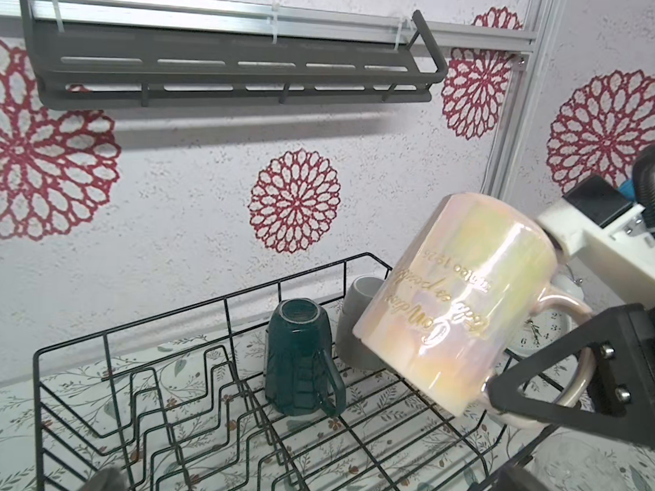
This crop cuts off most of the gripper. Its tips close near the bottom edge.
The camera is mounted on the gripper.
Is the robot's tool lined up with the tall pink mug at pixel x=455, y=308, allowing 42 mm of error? nope
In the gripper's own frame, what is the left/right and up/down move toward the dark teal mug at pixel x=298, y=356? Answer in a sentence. The in-plane displacement from the gripper axis to the dark teal mug at pixel x=298, y=356 amounts to 26 mm to the left and 186 mm down.
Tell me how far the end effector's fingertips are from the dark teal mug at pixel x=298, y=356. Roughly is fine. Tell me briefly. About 334 mm from the dark teal mug at pixel x=298, y=356.
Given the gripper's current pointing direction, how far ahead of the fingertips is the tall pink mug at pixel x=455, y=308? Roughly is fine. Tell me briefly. Close to 105 mm.
